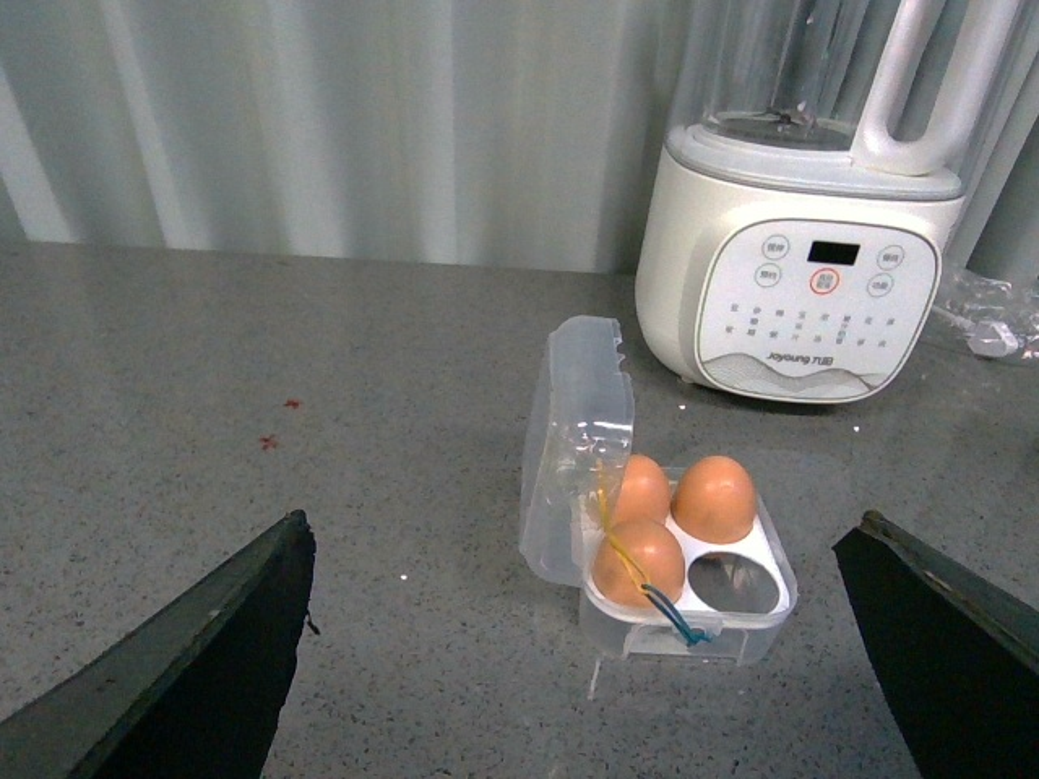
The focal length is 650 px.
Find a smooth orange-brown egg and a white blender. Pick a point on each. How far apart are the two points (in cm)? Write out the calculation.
Smooth orange-brown egg: pixel (643, 499), depth ≈ 32.0 cm
White blender: pixel (799, 228), depth ≈ 40.7 cm
Difference across the image ≈ 19.5 cm
Depth difference = 40.7 − 32.0 = 8.7 cm
Straight-line distance = √(difference across the image² + depth difference²) = √(19.5² + 8.7²) = 21.4 cm
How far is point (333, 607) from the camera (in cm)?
31.6
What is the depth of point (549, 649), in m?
0.30
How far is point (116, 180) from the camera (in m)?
0.67
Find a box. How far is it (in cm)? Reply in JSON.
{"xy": [737, 601], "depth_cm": 30.1}
